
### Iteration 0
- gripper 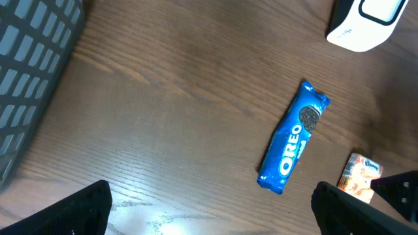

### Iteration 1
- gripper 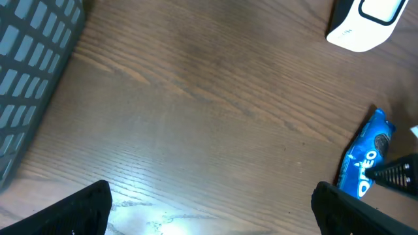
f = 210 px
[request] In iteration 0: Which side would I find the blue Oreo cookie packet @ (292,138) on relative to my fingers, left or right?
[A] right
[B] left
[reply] A
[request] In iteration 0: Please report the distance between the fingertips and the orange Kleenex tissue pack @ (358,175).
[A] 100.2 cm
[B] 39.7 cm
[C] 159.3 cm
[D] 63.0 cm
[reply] B
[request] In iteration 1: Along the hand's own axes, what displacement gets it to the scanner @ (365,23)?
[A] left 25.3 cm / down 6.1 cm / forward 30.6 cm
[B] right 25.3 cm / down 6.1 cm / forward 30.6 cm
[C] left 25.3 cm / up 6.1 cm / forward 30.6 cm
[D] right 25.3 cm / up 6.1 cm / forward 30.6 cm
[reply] D
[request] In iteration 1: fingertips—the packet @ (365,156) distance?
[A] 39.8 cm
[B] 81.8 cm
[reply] A
